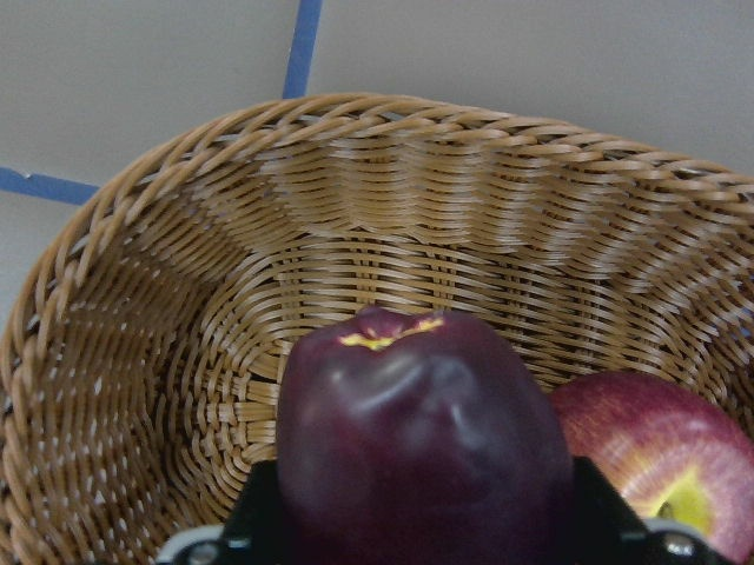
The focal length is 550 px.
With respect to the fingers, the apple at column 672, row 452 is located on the right.
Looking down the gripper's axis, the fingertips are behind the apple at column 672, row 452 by 1.8 centimeters.
